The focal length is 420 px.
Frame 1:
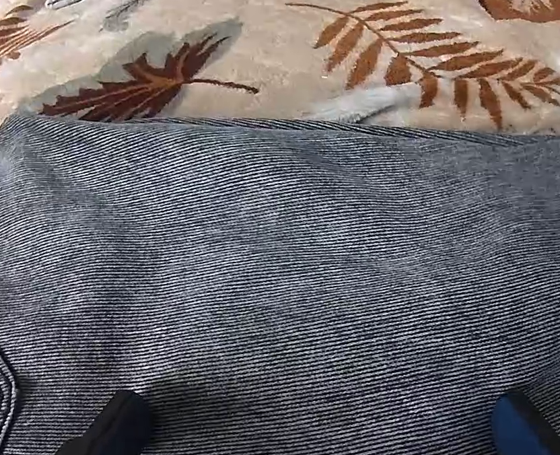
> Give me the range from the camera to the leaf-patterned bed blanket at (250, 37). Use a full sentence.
The estimated depth of the leaf-patterned bed blanket at (250, 37) from the camera is 9.0 inches.
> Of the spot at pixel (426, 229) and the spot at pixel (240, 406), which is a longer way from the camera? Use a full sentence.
In terms of distance to the camera, between the spot at pixel (426, 229) and the spot at pixel (240, 406) the larger belongs to the spot at pixel (426, 229).
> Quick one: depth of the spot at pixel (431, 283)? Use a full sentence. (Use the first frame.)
From the lens, the spot at pixel (431, 283) is about 4.5 inches away.
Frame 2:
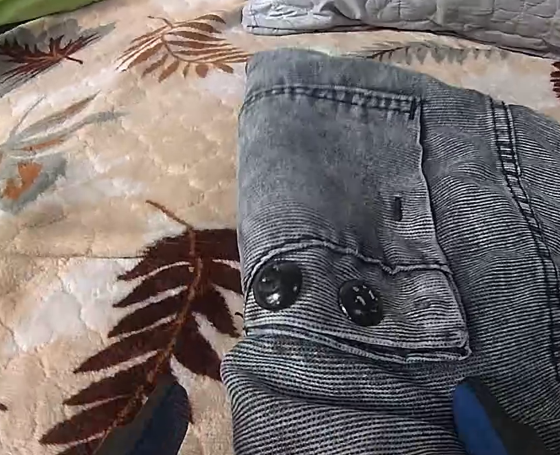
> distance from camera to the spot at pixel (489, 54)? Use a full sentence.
The spot at pixel (489, 54) has a depth from the camera of 14.0 inches.
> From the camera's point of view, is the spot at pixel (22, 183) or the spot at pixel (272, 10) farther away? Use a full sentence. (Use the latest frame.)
Between the spot at pixel (22, 183) and the spot at pixel (272, 10), the one that lies farther from the camera is the spot at pixel (272, 10).
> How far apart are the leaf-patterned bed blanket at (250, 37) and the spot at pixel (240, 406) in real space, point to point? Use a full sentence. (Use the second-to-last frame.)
The distance separating the leaf-patterned bed blanket at (250, 37) and the spot at pixel (240, 406) is roughly 8.1 inches.
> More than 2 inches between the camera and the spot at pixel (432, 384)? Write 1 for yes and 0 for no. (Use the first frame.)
1
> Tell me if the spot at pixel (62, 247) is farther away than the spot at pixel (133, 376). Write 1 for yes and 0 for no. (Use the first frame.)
1
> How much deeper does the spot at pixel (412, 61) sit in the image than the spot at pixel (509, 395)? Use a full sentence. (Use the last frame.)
The extra depth of the spot at pixel (412, 61) over the spot at pixel (509, 395) is 9.5 inches.
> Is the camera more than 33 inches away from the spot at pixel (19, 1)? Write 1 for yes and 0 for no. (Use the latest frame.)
0
